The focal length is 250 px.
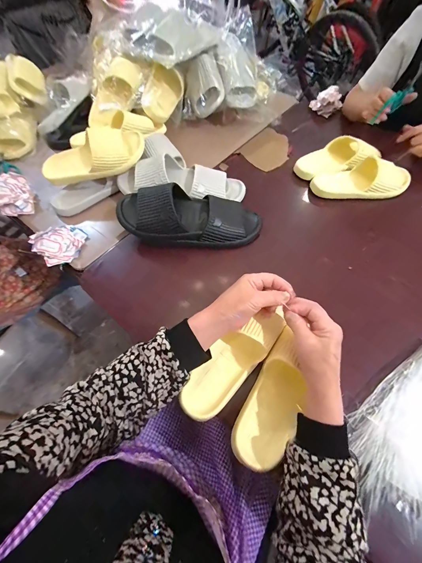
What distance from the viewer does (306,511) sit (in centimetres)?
30.0

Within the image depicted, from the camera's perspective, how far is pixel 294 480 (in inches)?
12.86

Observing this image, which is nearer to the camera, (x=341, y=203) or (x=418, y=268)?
(x=418, y=268)

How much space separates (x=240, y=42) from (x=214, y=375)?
1016 mm

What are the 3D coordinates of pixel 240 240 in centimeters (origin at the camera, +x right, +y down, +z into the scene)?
(6.7, -9.3, 57.7)

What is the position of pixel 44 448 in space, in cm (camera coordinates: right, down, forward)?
(-16.2, 16.2, 24.5)

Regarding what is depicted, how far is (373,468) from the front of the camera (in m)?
0.361

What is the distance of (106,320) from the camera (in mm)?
1297

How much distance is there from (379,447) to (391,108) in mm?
790

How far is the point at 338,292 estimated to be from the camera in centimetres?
55.0

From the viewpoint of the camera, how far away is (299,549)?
0.942ft

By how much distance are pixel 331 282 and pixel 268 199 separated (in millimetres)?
269

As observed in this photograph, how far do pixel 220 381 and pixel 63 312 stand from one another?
4.042 ft

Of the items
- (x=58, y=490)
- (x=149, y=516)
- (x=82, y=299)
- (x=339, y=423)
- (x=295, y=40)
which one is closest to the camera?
(x=58, y=490)

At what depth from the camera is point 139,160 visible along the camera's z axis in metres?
0.626

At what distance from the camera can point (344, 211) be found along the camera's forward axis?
641mm

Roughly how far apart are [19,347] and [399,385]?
1521mm

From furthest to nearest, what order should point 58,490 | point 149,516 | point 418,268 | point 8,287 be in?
point 8,287 → point 418,268 → point 149,516 → point 58,490

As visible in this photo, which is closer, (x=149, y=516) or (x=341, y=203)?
(x=149, y=516)

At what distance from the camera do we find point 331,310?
1.769 feet

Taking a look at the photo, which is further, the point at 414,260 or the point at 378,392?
the point at 414,260

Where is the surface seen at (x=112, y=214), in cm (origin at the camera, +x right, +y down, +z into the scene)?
(-25.6, -17.2, 65.0)

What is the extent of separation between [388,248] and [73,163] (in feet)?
2.541
